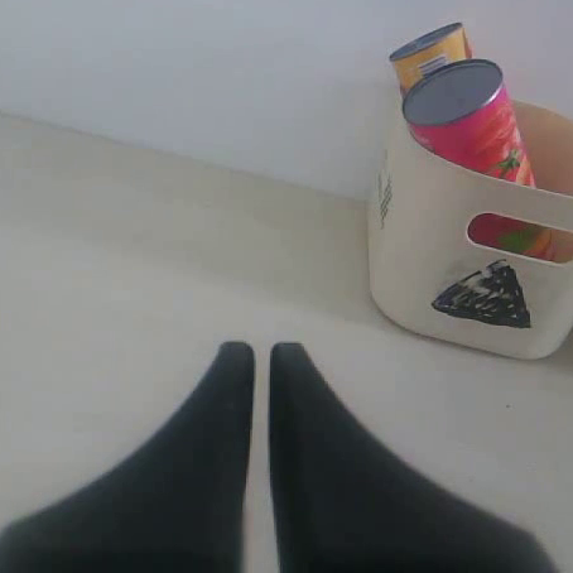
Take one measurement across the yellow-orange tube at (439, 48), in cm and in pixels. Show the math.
Physical size ≈ 5.5 cm
Edge pixels: (396, 73), (464, 35)
Apparent size = √((464 - 396)² + (73 - 35)²) = 78 px
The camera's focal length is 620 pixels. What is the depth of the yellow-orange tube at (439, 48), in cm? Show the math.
Depth = focal length × physical size / apparent size = 620 × 5.5 / 78 = 43.7 cm
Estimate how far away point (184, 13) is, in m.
0.587
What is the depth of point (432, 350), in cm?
46.2
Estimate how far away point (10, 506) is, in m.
0.294
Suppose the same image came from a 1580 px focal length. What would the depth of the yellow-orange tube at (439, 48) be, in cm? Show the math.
Depth = focal length × physical size / apparent size = 1580 × 5.5 / 78 = 111.4 cm
